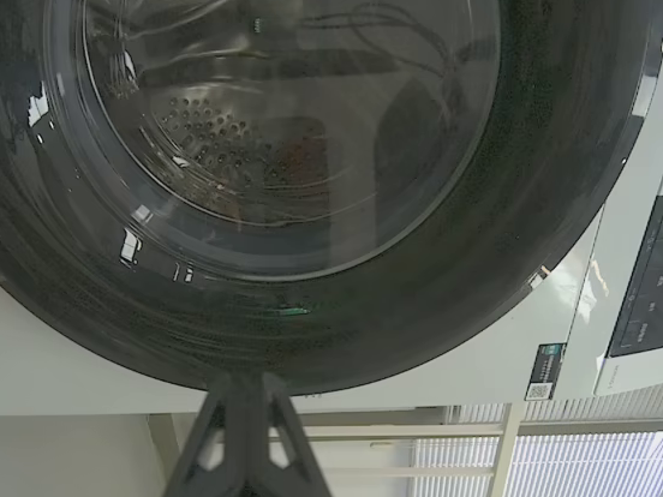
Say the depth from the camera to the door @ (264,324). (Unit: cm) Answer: Maybe 49.9 centimeters.
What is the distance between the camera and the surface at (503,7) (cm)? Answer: It's roughly 40.1 centimeters from the lens.
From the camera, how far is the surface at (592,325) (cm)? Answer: 53.1 centimeters.
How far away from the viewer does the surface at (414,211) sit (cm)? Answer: Looks like 47.1 centimeters.
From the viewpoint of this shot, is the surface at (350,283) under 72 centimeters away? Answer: yes
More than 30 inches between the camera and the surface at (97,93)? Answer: no
